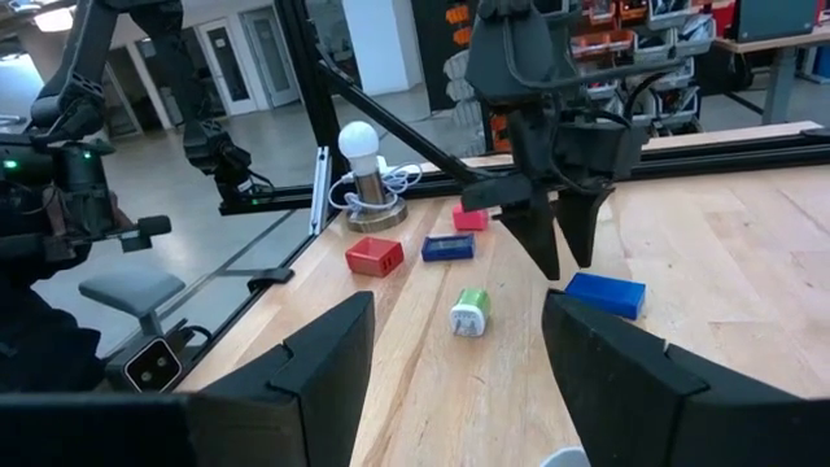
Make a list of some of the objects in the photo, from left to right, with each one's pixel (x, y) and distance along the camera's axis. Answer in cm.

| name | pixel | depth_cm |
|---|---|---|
| gray stool | [138, 293] | 73.6 |
| light bulb lamp | [358, 140] | 58.5 |
| red box | [376, 257] | 49.5 |
| blue box | [457, 247] | 50.3 |

